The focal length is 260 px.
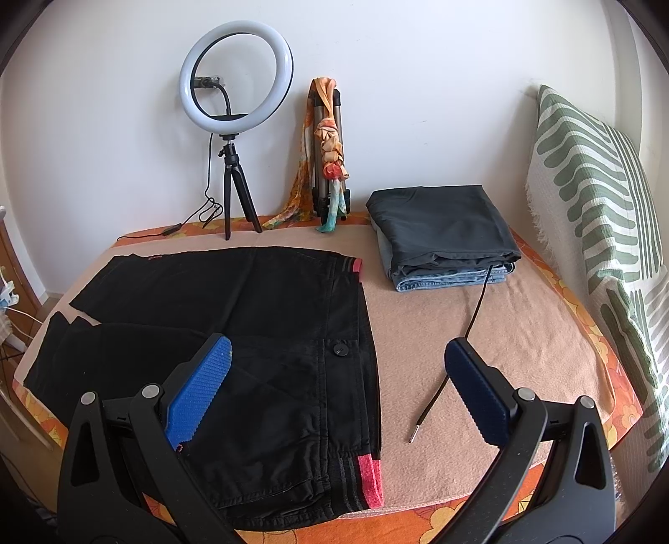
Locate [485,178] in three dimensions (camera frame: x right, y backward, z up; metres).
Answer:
(0.407, -0.593, 0.232)

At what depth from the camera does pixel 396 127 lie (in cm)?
53.1

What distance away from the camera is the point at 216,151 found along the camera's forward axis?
1.810 ft

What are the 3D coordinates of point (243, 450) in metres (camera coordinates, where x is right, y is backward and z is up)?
(-0.089, -0.190, -0.180)

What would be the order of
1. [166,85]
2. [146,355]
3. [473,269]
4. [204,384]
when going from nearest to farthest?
[204,384] < [146,355] < [473,269] < [166,85]

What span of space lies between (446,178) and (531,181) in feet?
0.790

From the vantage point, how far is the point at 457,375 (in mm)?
89

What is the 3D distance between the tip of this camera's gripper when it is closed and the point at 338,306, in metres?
0.232

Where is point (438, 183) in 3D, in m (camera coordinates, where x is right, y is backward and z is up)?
(0.264, -0.607, 0.208)

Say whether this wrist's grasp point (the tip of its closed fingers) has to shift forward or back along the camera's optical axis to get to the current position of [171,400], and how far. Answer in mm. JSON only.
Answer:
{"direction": "back", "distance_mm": 71}

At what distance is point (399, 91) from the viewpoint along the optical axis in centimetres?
48.1

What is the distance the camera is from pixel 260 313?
350mm

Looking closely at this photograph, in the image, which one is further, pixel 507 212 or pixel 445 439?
pixel 507 212

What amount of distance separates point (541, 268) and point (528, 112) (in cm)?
43.3

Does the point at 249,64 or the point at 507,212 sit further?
the point at 507,212

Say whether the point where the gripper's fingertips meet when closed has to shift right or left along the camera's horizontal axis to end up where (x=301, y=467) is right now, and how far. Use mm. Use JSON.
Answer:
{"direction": "left", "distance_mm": 32}

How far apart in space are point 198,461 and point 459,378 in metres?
0.250

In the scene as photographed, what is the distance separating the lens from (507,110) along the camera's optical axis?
0.477 metres

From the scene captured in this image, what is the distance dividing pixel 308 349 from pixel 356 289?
5.23 inches

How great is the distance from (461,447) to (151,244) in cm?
76.0

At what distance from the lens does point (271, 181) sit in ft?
1.991

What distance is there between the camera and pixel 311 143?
522 mm

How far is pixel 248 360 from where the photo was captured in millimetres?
268

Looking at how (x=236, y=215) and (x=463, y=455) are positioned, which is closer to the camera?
(x=463, y=455)

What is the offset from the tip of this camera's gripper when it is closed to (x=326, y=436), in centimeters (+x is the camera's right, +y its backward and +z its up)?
(-1.0, -8.0, -12.8)

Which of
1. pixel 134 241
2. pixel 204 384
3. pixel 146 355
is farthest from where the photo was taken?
pixel 134 241
